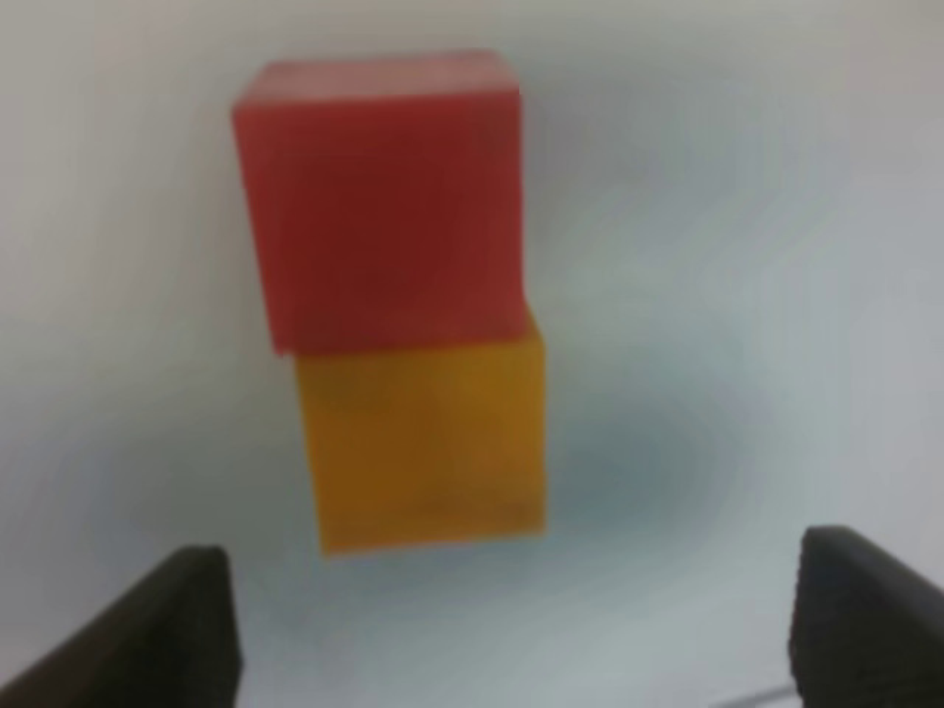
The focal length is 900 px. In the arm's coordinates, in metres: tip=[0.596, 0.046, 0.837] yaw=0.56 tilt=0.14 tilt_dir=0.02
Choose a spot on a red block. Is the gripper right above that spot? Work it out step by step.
Red block: at (381, 162)
Going straight down, the gripper lands at: (461, 450)
Error right in the picture ≈ -0.012 m
Error up in the picture ≈ 0.048 m
Picture right, in the arm's axes = (cos(yaw), sin(yaw)) = (cos(0.56), sin(0.56)) = (0.847, 0.531)
Picture up, in the arm's axes = (-sin(yaw), cos(yaw)) = (-0.531, 0.847)
Move = error right × picture right + error up × picture up = -0.012 × (0.847, 0.531) + 0.048 × (-0.531, 0.847) = (-0.036, 0.034) m
Goal = tip + move = (0.596, 0.046) + (-0.036, 0.034) = (0.560, 0.080) m
Length of the move = √((-0.036)² + 0.034²) = 0.050 m
Lined up (within 0.02 m)? 0.050 ≥ 0.02, so no
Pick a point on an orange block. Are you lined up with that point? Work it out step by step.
Orange block: at (428, 435)
Going straight down, the gripper lands at: (461, 450)
Error right in the picture ≈ -0.006 m
Error up in the picture ≈ 0.002 m
Picture right, in the arm's axes = (cos(yaw), sin(yaw)) = (cos(0.56), sin(0.56)) = (0.847, 0.531)
Picture up, in the arm's axes = (-sin(yaw), cos(yaw)) = (-0.531, 0.847)
Move = error right × picture right + error up × picture up = -0.006 × (0.847, 0.531) + 0.002 × (-0.531, 0.847) = (-0.006, -0.001) m
Goal = tip + move = (0.596, 0.046) + (-0.006, -0.001) = (0.590, 0.045) m
Length of the move = √((-0.006)² + (-0.001)²) = 0.006 m
Lined up (within 0.02 m)? 0.006 < 0.02, so yes
